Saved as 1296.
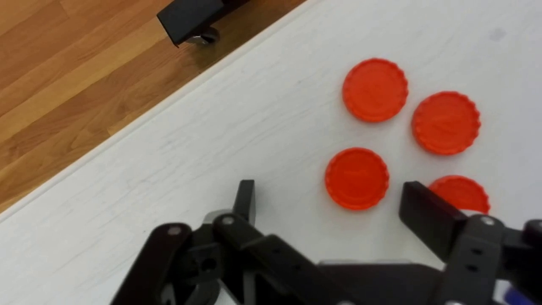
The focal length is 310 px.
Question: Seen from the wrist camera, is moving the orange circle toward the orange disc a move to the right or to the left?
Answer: right

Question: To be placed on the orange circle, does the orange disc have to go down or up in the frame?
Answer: down

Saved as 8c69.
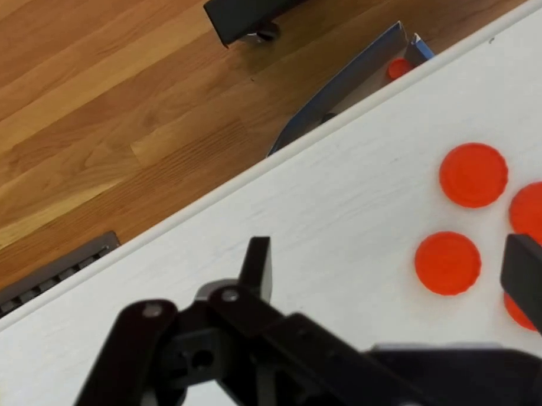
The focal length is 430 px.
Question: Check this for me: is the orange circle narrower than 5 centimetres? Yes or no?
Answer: yes

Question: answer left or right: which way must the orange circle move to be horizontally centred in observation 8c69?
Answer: left

